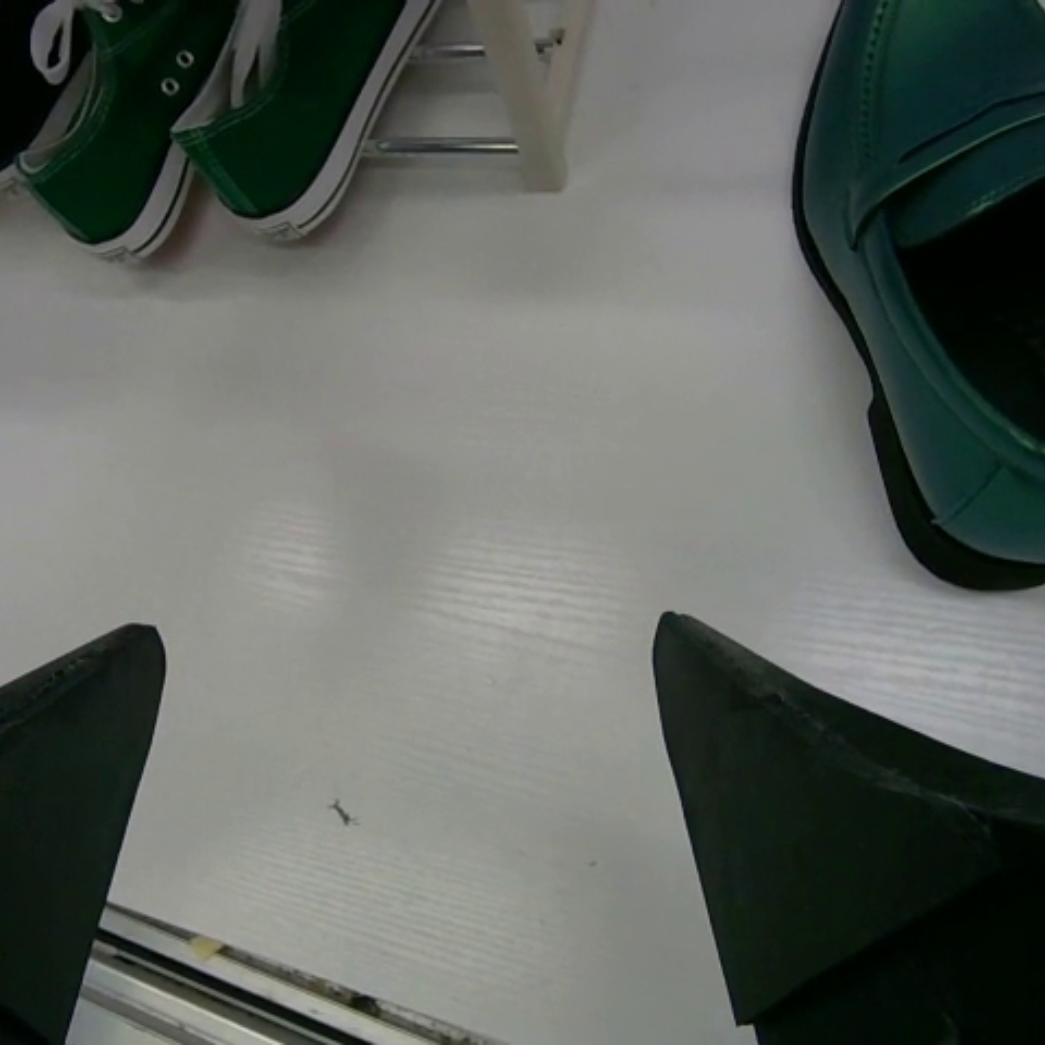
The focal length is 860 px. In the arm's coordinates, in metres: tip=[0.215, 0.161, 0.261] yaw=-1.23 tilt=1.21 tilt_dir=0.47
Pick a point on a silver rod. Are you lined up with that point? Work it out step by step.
Silver rod: at (379, 146)
Where the gripper would land, going straight down: (610, 740)
Error right in the picture: about -0.095 m
Error up in the picture: about 0.314 m
Picture right, in the arm's axes = (cos(yaw), sin(yaw)) = (cos(-1.23), sin(-1.23)) = (0.334, -0.942)
Picture up, in the arm's axes = (-sin(yaw), cos(yaw)) = (0.942, 0.334)
Move = error right * picture right + error up * picture up = -0.095 * (0.334, -0.942) + 0.314 * (0.942, 0.334) = (0.264, 0.194) m
New position = tip + move = (0.215, 0.161) + (0.264, 0.194) = (0.479, 0.355) m
Length of the move = sqrt(0.264^2 + 0.194^2) = 0.328 m
Lined up (within 0.02 m)? 0.328 >= 0.02, so no
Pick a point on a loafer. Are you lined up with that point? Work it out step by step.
Loafer: at (961, 173)
Where the gripper would land, going straight down: (610, 740)
Error right in the picture: about 0.149 m
Error up in the picture: about 0.182 m
Picture right, in the arm's axes = (cos(yaw), sin(yaw)) = (cos(-1.23), sin(-1.23)) = (0.334, -0.942)
Picture up, in the arm's axes = (-sin(yaw), cos(yaw)) = (0.942, 0.334)
Move = error right * picture right + error up * picture up = 0.149 * (0.334, -0.942) + 0.182 * (0.942, 0.334) = (0.221, -0.080) m
New position = tip + move = (0.215, 0.161) + (0.221, -0.080) = (0.436, 0.081) m
Length of the move = sqrt(0.221^2 + (-0.080)^2) = 0.235 m
Lined up (within 0.02 m)? 0.235 >= 0.02, so no
